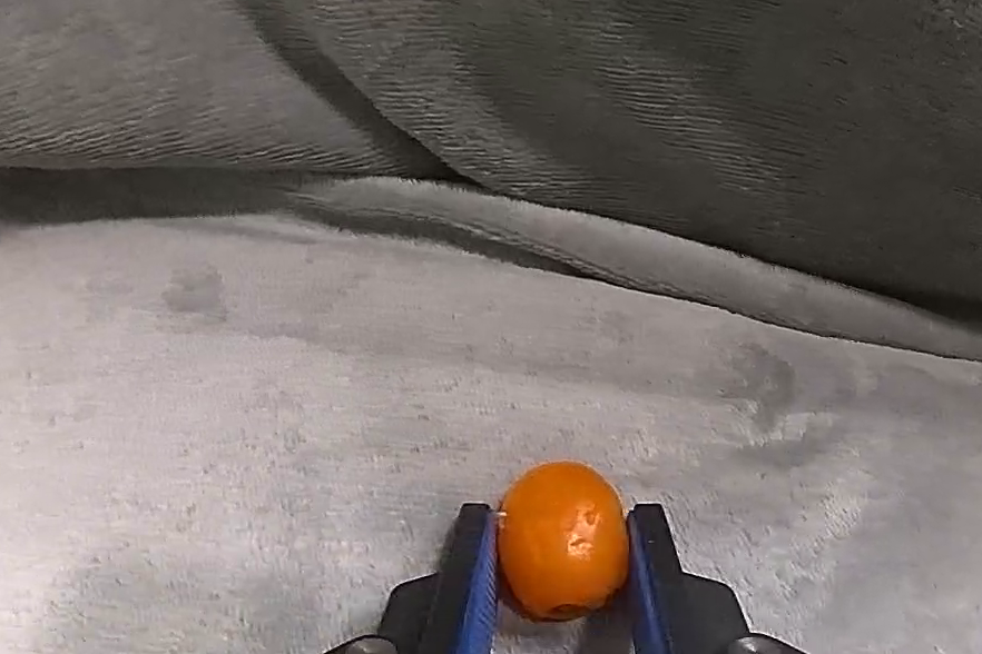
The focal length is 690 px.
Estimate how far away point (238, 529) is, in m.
0.110
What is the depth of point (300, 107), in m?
0.140
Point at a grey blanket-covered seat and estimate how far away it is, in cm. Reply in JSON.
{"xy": [801, 73], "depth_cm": 12.8}
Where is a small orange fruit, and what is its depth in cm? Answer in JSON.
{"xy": [560, 545], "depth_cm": 11.0}
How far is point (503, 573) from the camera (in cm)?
11.8
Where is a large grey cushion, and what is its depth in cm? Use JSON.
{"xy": [89, 441], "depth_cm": 11.0}
